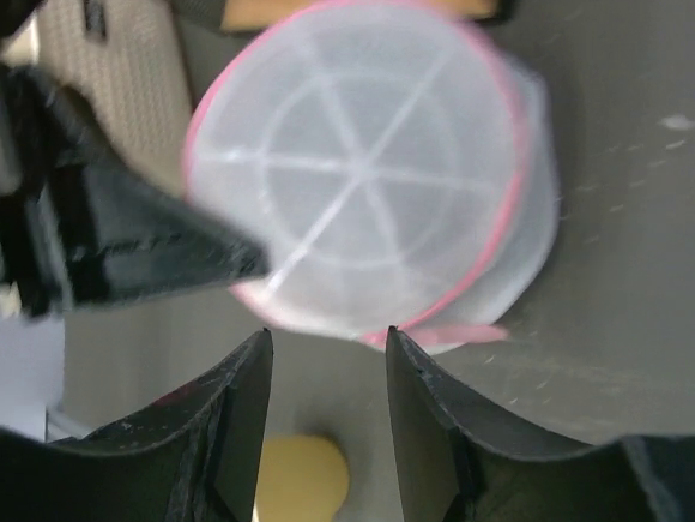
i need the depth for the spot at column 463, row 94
About 0.20 meters.
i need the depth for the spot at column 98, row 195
About 0.19 meters.
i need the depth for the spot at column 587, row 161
About 0.27 meters.
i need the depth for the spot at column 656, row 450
About 0.03 meters.
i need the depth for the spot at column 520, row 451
About 0.06 meters.
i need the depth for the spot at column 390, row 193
About 0.21 meters.
